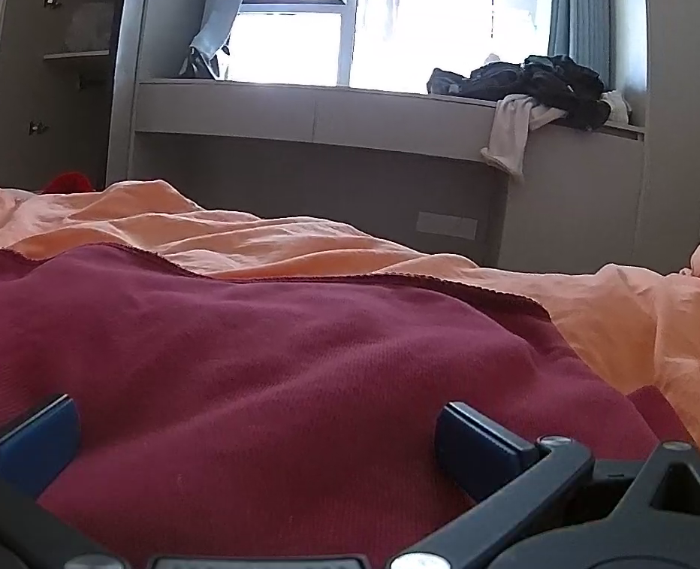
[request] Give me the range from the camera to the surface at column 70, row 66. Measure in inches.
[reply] 79.8 in.
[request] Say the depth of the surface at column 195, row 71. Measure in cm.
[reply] 195.0 cm.
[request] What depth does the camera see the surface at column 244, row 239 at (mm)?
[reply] 595 mm.
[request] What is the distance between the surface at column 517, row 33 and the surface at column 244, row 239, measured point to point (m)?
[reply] 2.241 m.
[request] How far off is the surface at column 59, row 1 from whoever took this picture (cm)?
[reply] 189.7 cm.
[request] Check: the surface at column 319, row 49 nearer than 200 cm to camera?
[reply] No.
